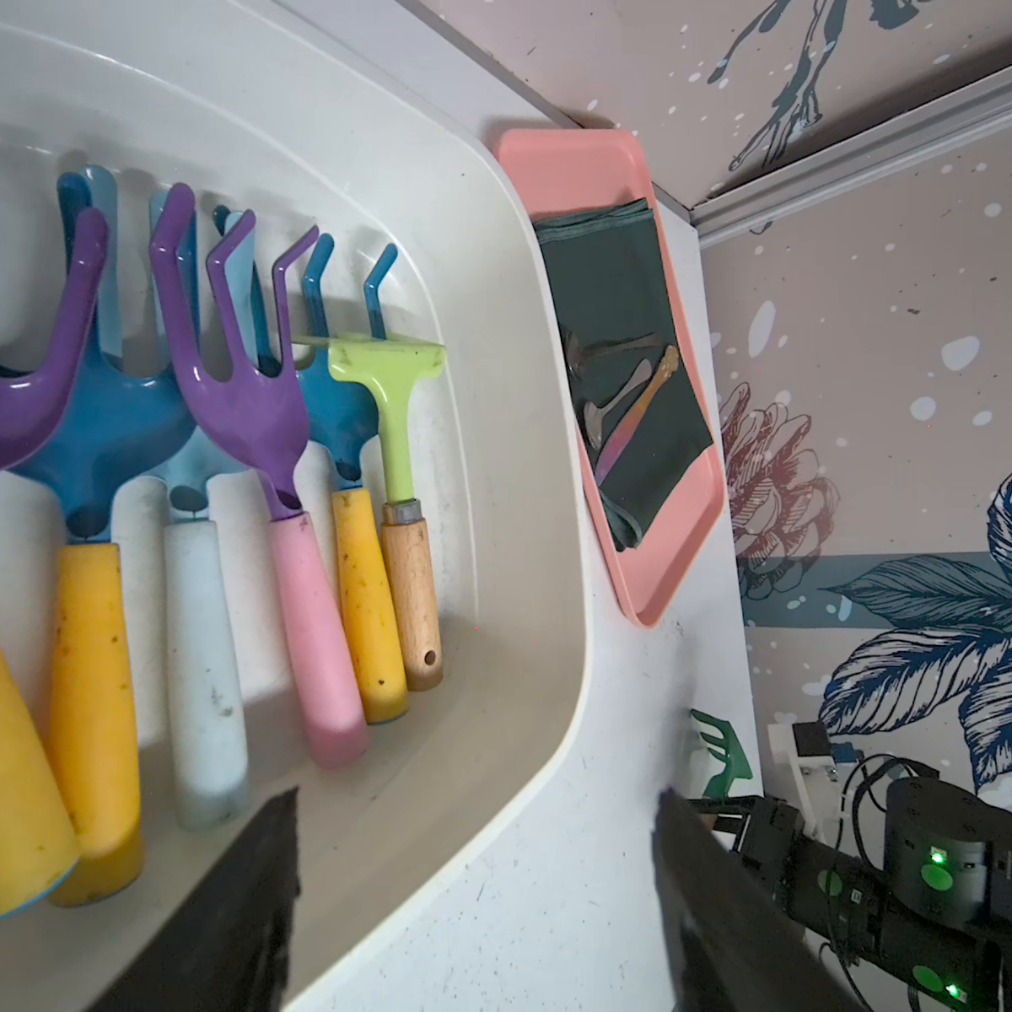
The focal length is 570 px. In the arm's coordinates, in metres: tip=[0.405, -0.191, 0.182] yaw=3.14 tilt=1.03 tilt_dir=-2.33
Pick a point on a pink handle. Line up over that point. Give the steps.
Pink handle: at (320, 655)
Going straight down, the gripper lands at: (129, 714)
Offset right in the picture ~ 0.060 m
Offset up in the picture ~ 0.017 m
Picture right, in the arm's axes = (cos(yaw), sin(yaw)) = (cos(3.14), sin(3.14)) = (-1.000, 0.002)
Picture up, in the arm's axes = (-sin(yaw), cos(yaw)) = (-0.002, -1.000)
Move = offset right * picture right + offset up * picture up = 0.060 * (-1.000, 0.002) + 0.017 * (-0.002, -1.000) = (-0.060, -0.017) m
New position = tip + move = (0.405, -0.191) + (-0.060, -0.017) = (0.345, -0.208) m
Distance to move = sqrt((-0.060)**2 + (-0.017)**2) = 0.062 m
Lined up already (within 0.02 m)? 0.062 >= 0.02, so no
